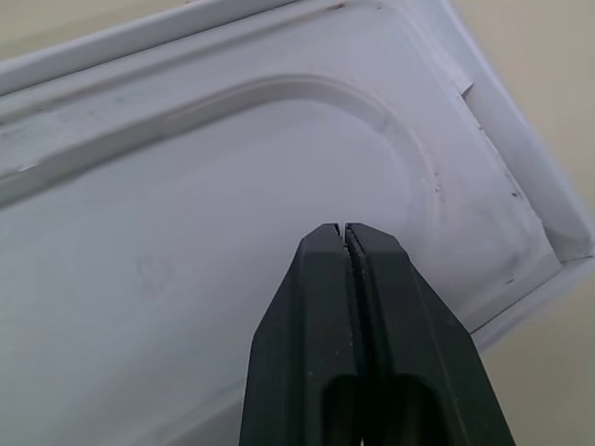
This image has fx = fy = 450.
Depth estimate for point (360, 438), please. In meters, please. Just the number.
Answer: 0.064
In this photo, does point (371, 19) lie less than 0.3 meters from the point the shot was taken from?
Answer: yes
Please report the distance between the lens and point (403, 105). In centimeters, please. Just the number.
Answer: 11.6
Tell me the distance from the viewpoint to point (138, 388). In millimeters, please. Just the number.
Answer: 86
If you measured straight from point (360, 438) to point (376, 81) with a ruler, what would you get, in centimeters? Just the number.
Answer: 8.6
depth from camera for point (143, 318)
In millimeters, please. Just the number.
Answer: 90
